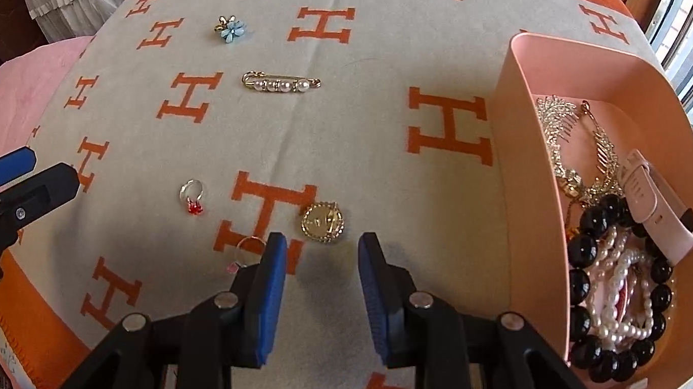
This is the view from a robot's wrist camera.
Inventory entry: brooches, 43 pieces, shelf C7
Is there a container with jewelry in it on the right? Yes, a container on the right holds beads and other jewelry.
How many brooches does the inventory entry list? The entry lists 43 pieces.
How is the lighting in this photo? Fairly dim, with soft shadows.
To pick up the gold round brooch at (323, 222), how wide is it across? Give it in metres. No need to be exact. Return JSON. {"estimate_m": 0.02}
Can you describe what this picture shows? Dark gripper jaws with blue inner faces reach over small pieces of jewelry on a beige cloth with orange H shapes, beside a pink bin of beads and accessories.
